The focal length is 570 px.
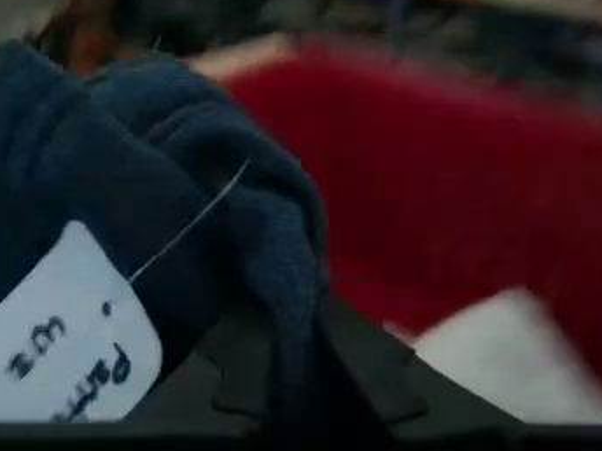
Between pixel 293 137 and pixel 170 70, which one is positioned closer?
pixel 170 70

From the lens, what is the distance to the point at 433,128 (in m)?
0.51

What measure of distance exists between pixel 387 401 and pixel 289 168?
0.05m

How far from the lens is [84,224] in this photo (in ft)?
0.35

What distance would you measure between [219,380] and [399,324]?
506 millimetres

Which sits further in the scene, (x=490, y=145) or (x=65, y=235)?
(x=490, y=145)

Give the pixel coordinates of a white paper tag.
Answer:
(56,343)

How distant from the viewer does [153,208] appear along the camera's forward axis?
10.3 cm

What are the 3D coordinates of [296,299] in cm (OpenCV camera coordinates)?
(-0.1, 1.2, 9.3)

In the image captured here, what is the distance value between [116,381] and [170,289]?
1.9cm

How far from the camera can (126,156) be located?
0.341ft

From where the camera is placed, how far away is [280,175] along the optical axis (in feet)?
0.35

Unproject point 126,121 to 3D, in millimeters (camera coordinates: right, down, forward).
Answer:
(-35, -21, 111)

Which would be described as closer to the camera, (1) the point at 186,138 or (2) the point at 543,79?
(1) the point at 186,138

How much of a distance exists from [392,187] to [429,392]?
494 mm

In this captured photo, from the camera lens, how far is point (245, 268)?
10.0cm

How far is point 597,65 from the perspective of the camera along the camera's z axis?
3.17m

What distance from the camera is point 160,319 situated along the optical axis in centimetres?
10.5

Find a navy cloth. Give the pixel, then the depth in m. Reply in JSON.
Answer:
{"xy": [132, 189], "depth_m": 0.104}
